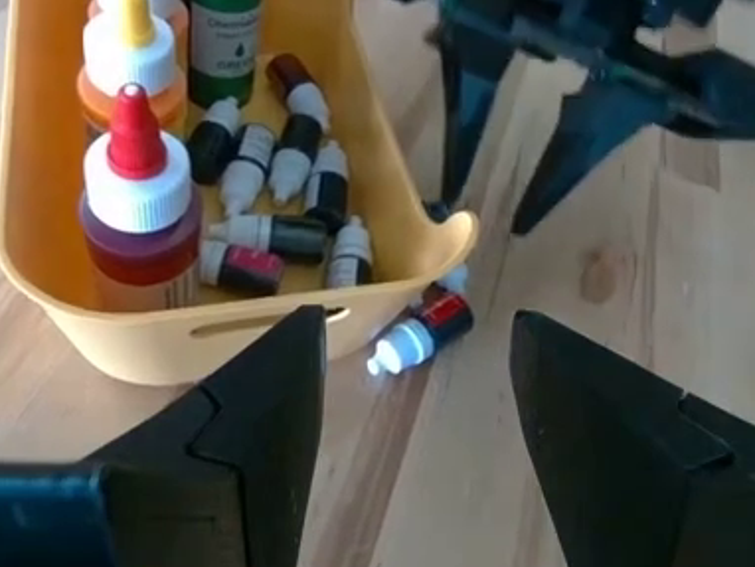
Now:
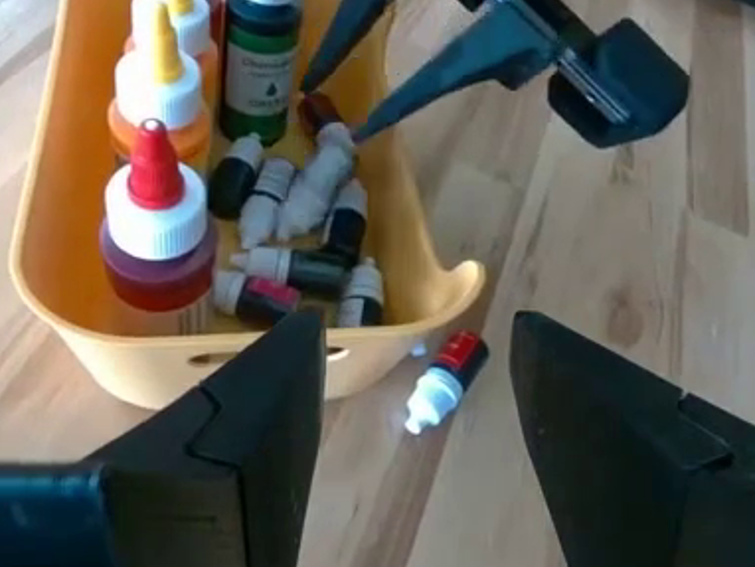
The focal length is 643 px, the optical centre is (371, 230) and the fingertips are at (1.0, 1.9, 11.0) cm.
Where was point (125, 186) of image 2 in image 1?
[105, 157]
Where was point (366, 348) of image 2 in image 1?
[362, 308]
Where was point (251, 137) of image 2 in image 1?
[228, 101]
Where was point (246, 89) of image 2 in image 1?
[213, 51]
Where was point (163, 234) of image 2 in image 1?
[146, 205]
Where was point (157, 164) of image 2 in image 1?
[137, 133]
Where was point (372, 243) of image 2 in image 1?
[356, 204]
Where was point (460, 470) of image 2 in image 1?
[437, 426]
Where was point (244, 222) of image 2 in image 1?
[226, 189]
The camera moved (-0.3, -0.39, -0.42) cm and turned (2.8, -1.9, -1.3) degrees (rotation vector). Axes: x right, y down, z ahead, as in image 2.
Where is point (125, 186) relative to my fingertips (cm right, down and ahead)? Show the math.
Match in image 1: (105, 157)
Lens distortion: small
Corrected for the turn = (105, 157) rotated by (-2.8, 1.9, 1.3) degrees = (132, 184)
Shift in x = 132 − 125 = 7 px, too small to triangulate
Depth ≈ 18.0 cm
Right of the camera = (x − centre x) × depth / focal length = (125 − 371) × 18.0 / 643 = -6.9 cm
Down from the camera = (y − centre y) × depth / focal length = (186 − 230) × 18.0 / 643 = -1.2 cm
Offset = (right, down, depth) − fingertips = (-6.9, -1.2, 18.0) − (1.0, 1.9, 11.0) = (-7.9, -3.1, 7.0) cm
Between the fingers? no
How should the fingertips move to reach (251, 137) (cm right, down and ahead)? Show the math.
Match in image 1: (228, 101)
Lens distortion: small
Corrected for the turn = (228, 101) rotated by (-2.8, 1.9, 1.3) degrees = (254, 131)
Shift in y = 131 − 137 = -6 px, too small to triangulate
Depth ≈ 30.6 cm
Right of the camera = (x − centre x) × depth / focal length = (251 − 371) × 30.6 / 643 = -5.7 cm
Down from the camera = (y − centre y) × depth / focal length = (137 − 230) × 30.6 / 643 = -4.4 cm
Offset = (right, down, depth) − fingertips = (-5.7, -4.4, 30.6) − (1.0, 1.9, 11.0) = (-6.7, -6.3, 19.6) cm
Between the fingers? no
